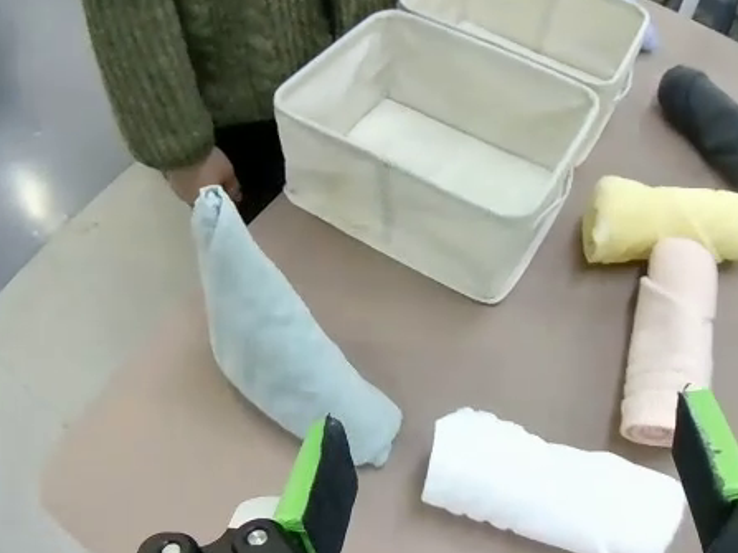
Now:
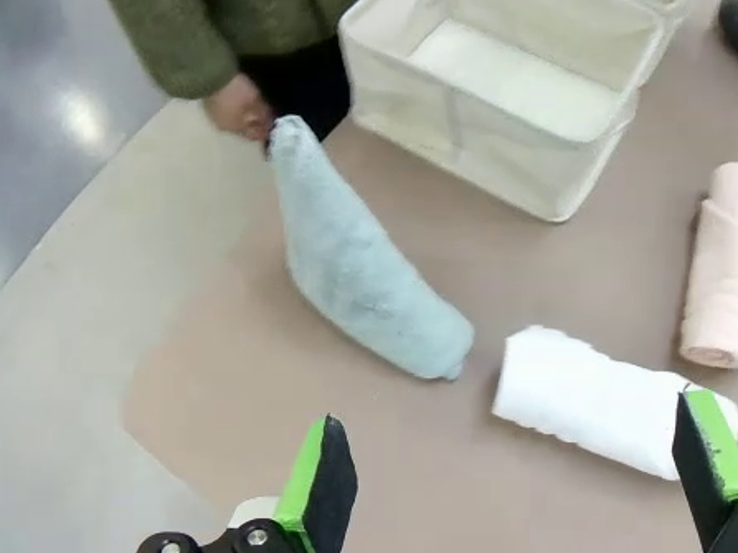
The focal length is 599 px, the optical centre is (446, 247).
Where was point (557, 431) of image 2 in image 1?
[491, 517]
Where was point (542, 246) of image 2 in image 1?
[475, 328]
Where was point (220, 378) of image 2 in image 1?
[142, 457]
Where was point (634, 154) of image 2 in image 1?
[571, 233]
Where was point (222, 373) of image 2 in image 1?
[144, 452]
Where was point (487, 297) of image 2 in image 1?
[418, 380]
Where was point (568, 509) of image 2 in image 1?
out of view
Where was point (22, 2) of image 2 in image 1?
out of view
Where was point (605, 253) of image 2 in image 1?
[540, 334]
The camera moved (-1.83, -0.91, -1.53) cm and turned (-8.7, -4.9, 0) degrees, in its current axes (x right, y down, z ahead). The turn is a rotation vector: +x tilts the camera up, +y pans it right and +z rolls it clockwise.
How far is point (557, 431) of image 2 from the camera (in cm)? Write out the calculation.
Match in image 1: (491, 517)
Lens distortion: too large to triangulate
Depth by eye ≈ 47.9 cm
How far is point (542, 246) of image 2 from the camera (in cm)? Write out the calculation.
Match in image 1: (475, 328)
Lens distortion: small
With the camera's turn undone = (475, 328) rotated by (8.7, 4.9, 0) degrees = (526, 237)
Parallax in x = 526 − 542 = -16 px
Pixels from centre = 526 − 446 = 80 px
Depth = (focal length × move right − pixels from centre × move ahead) ÷ parallax = (599 × (-1.83) − 80 × (-1.53)) ÷ (-16) = (-1096.17 − (-122.4)) ÷ (-16) = -973.77 ÷ (-16) = 60.9 cm
